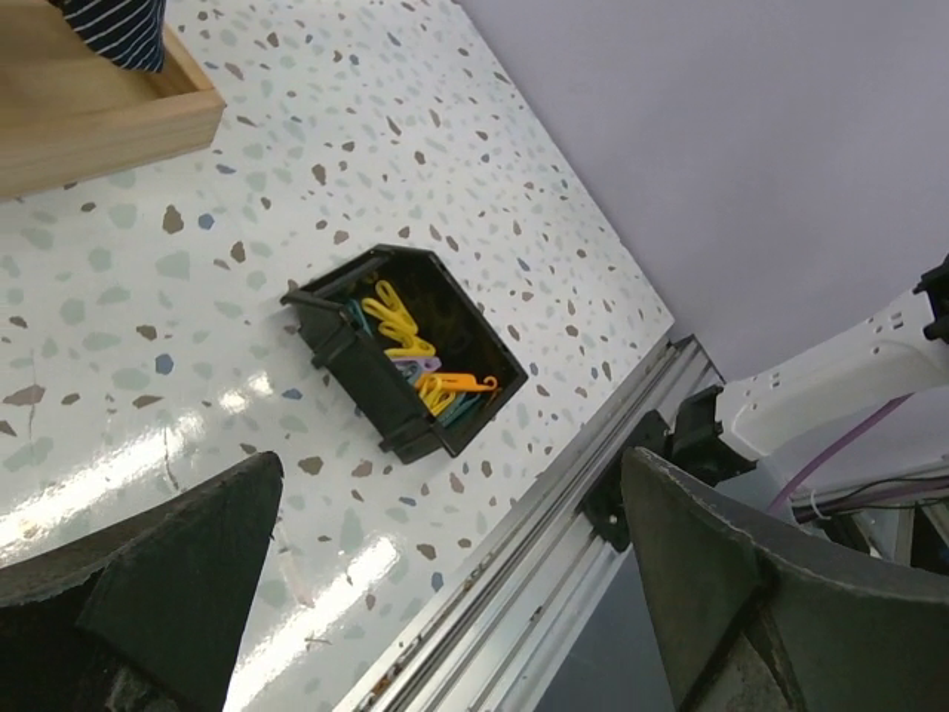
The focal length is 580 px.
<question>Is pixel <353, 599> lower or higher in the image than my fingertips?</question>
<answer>Lower.</answer>
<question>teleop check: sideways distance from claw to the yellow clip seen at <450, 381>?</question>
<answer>Left by 20 millimeters.</answer>
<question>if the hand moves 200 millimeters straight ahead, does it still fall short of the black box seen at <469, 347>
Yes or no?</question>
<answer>Yes.</answer>
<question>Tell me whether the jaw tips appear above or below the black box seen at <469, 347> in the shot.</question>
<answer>Below.</answer>
